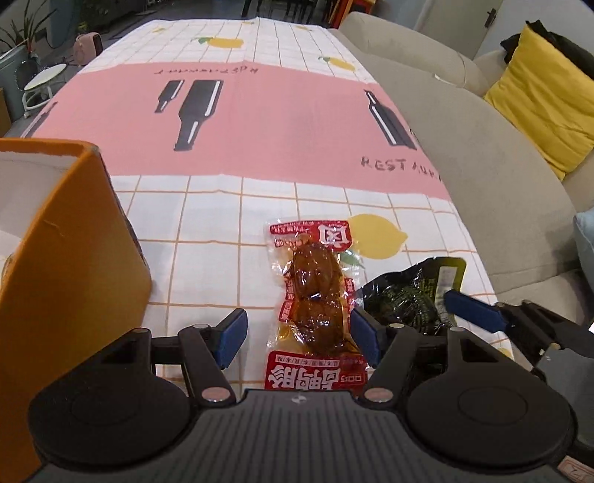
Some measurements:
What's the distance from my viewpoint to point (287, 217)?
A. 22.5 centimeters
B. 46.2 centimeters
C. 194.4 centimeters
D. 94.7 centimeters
A. 22.5 centimeters
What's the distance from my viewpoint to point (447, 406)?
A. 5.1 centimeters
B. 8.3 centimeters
A. 5.1 centimeters
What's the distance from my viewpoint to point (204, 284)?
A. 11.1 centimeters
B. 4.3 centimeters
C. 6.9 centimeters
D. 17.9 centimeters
D. 17.9 centimeters
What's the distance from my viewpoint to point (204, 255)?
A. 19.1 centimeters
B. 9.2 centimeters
A. 19.1 centimeters
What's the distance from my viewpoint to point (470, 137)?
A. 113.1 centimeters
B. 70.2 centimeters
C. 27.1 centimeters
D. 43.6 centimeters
D. 43.6 centimeters
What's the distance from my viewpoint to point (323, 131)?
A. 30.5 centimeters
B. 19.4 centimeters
A. 30.5 centimeters
